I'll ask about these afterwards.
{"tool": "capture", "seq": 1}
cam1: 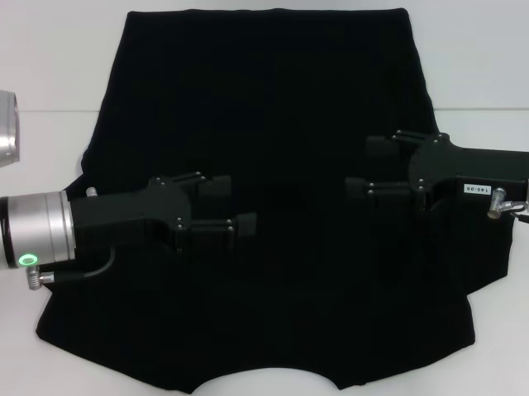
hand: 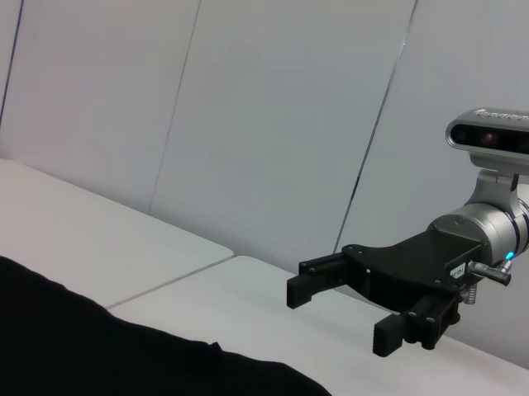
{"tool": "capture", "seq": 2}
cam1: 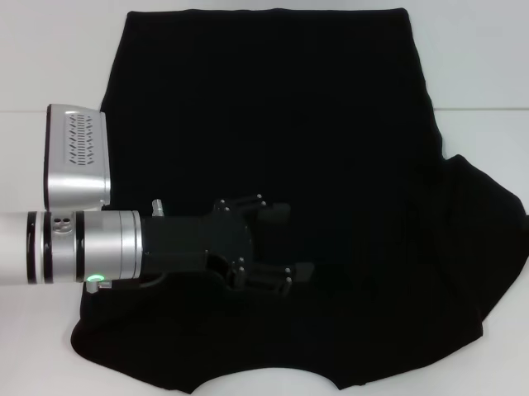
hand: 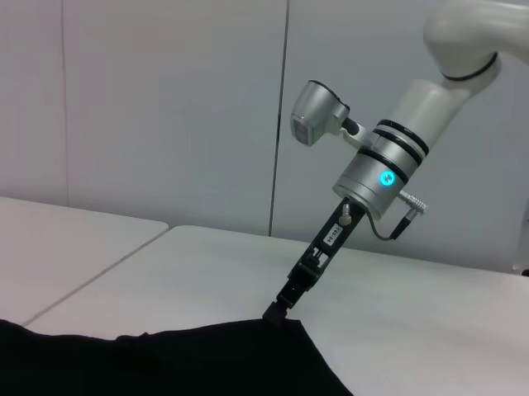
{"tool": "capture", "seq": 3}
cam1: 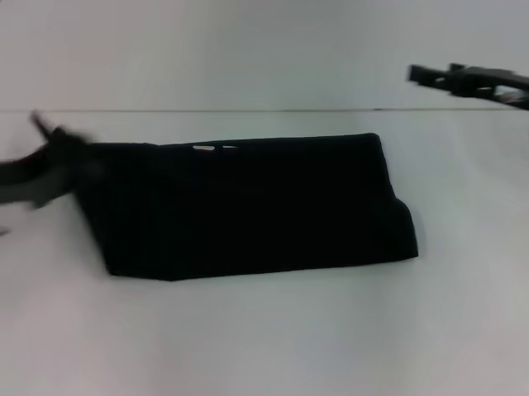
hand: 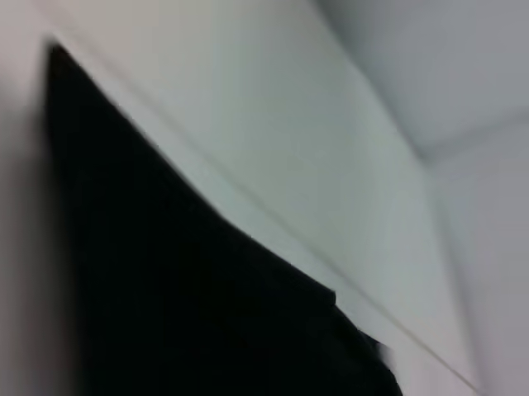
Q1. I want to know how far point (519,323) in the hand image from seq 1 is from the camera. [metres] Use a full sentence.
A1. Measured from the camera, point (519,323) in the hand image from seq 1 is 0.780 meters away.

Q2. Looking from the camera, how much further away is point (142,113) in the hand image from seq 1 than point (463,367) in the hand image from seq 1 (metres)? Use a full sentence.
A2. Compared with point (463,367) in the hand image from seq 1, point (142,113) in the hand image from seq 1 is farther from the lens by 0.262 meters.

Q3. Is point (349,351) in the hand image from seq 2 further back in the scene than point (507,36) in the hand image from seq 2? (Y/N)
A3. Y

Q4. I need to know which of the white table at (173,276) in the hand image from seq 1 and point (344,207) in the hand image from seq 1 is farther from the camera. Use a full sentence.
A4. Of the white table at (173,276) in the hand image from seq 1 and point (344,207) in the hand image from seq 1, the camera is farther from point (344,207) in the hand image from seq 1.

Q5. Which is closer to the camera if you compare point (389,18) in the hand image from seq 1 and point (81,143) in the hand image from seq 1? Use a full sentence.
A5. Point (389,18) in the hand image from seq 1 and point (81,143) in the hand image from seq 1 differ in depth, and the closer of them is point (389,18) in the hand image from seq 1.

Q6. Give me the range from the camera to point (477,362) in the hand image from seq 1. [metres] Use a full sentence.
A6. The depth of point (477,362) in the hand image from seq 1 is 0.728 meters.

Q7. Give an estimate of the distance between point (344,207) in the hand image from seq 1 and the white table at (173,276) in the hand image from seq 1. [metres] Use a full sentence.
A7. The estimated distance from the white table at (173,276) in the hand image from seq 1 to point (344,207) in the hand image from seq 1 is 0.315 meters.

